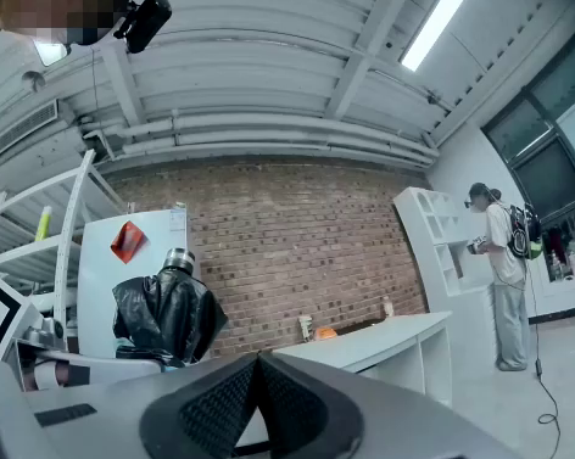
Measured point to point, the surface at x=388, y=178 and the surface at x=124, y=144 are 290 centimeters apart.
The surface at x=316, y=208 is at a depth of 173 centimeters.
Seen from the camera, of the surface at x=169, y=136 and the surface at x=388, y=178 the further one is the surface at x=388, y=178.
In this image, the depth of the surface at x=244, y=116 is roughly 146 centimeters.
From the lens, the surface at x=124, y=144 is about 127 centimeters away.
